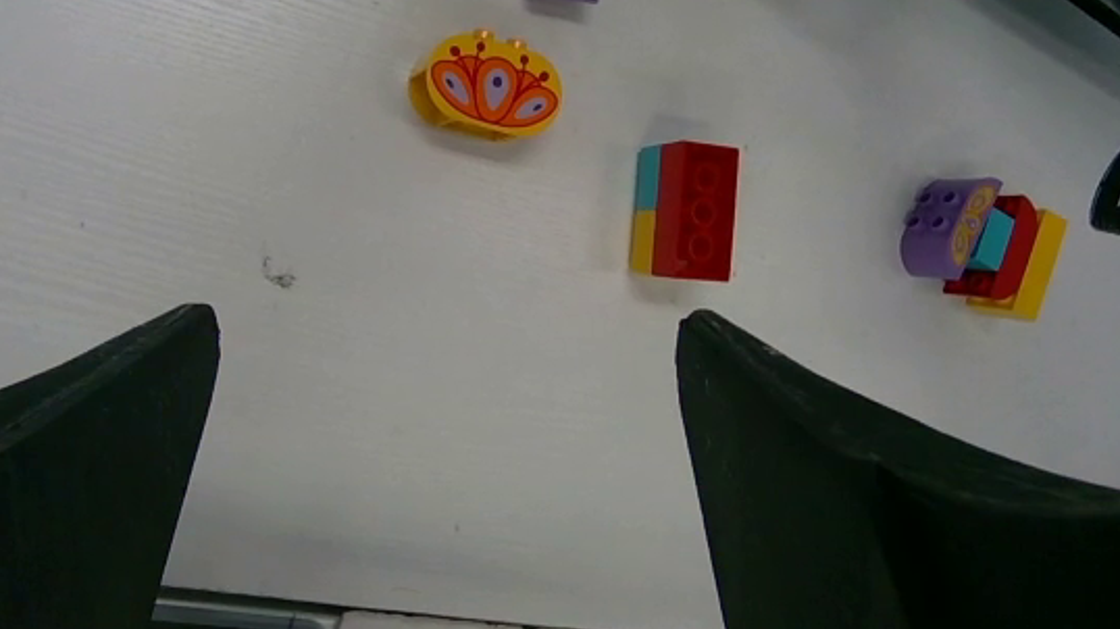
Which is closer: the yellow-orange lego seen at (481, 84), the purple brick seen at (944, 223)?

The yellow-orange lego.

